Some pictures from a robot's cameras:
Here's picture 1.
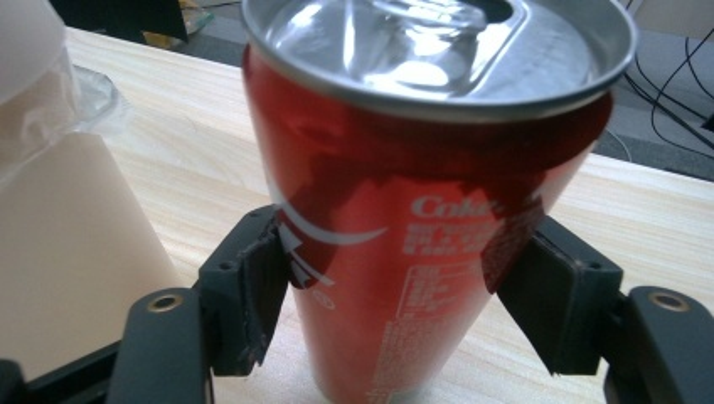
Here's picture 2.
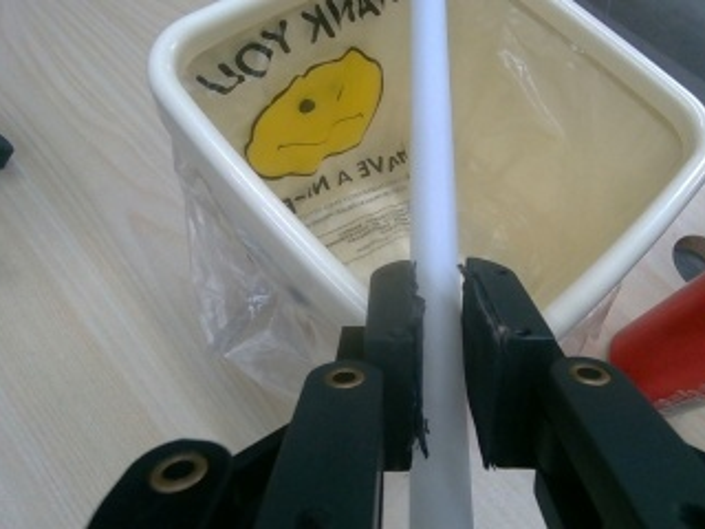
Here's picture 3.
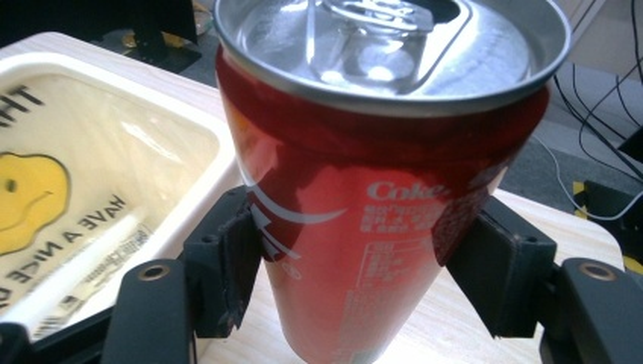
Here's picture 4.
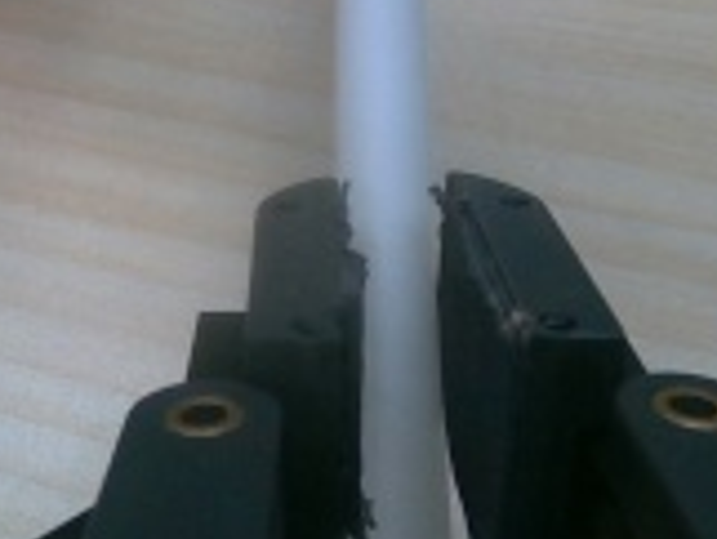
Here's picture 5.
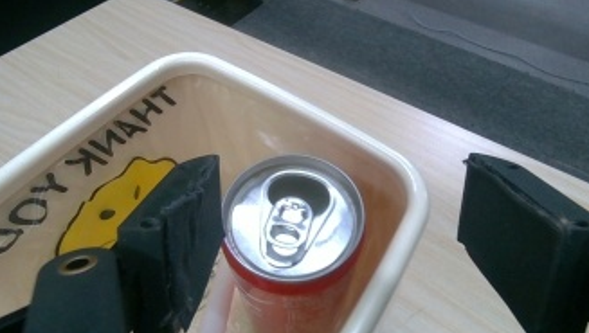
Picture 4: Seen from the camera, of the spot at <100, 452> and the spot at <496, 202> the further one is the spot at <100, 452>.
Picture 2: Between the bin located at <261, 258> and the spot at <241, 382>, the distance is 128 mm.
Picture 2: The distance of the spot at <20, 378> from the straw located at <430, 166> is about 244 mm.
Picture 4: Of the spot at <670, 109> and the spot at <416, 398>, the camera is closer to the spot at <416, 398>.
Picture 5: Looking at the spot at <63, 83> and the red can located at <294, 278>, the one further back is the spot at <63, 83>.
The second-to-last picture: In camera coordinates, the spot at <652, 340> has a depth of 149 mm.
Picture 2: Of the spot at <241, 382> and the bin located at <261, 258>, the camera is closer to the bin located at <261, 258>.
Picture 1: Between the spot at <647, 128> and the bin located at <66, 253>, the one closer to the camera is the bin located at <66, 253>.
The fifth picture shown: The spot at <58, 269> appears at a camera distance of 62 mm.
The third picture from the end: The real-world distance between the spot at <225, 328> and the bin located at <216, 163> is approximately 102 mm.
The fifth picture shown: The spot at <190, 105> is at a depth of 230 mm.
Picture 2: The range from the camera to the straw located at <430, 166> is 120 mm.
